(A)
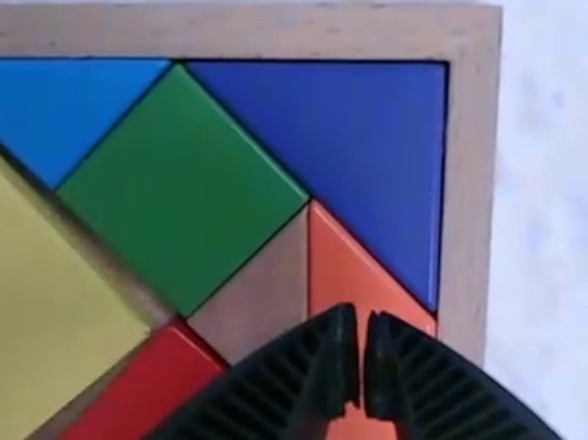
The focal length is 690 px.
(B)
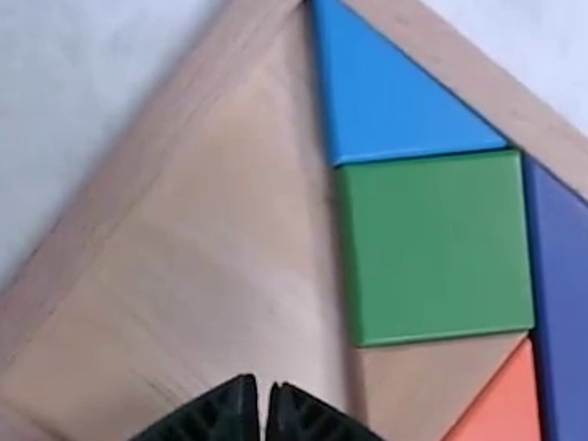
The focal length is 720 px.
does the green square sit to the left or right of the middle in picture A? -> Left.
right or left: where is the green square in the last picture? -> Right.
